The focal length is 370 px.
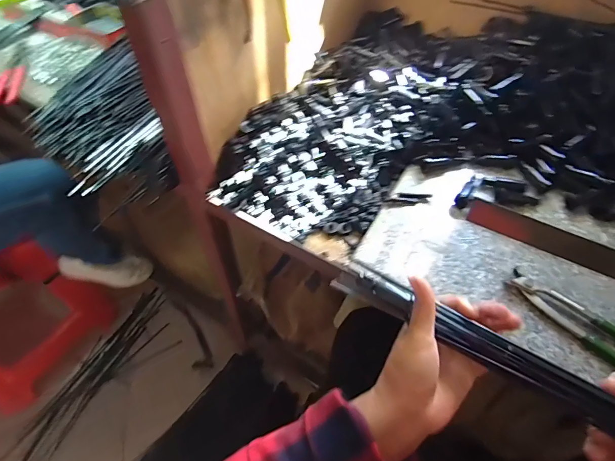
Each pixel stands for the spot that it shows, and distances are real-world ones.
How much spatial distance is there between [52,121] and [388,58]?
1.959 ft

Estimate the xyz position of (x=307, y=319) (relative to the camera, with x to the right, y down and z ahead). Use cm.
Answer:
(0.1, 25.0, 107.3)

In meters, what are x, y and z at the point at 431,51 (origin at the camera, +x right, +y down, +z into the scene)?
(0.234, -0.338, 0.684)

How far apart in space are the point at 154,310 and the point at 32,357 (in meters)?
0.34

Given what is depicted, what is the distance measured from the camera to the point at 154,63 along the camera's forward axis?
0.39 m

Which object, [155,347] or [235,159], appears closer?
[235,159]

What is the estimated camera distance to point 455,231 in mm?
530

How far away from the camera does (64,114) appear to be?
63.4cm

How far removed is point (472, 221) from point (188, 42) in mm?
443

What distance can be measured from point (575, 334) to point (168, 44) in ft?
1.85

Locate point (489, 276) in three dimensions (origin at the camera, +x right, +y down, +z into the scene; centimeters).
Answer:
(24.0, 6.0, 48.8)

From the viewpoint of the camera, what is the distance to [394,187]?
22.79 inches

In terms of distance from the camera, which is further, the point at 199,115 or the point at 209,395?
the point at 209,395

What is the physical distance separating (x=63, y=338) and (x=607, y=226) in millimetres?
1384

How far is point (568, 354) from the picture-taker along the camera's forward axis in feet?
1.42

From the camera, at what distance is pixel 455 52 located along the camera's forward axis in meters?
0.69

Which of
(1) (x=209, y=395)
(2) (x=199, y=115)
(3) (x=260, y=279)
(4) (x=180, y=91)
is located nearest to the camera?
(4) (x=180, y=91)

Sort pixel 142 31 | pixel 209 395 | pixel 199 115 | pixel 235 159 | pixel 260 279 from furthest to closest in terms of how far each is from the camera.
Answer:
1. pixel 209 395
2. pixel 260 279
3. pixel 235 159
4. pixel 199 115
5. pixel 142 31

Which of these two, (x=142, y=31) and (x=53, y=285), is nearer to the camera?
(x=142, y=31)

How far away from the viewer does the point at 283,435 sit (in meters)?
0.35

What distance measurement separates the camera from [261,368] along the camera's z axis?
1160 millimetres

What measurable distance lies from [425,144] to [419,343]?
14.86 inches

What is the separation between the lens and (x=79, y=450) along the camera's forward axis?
1.10m
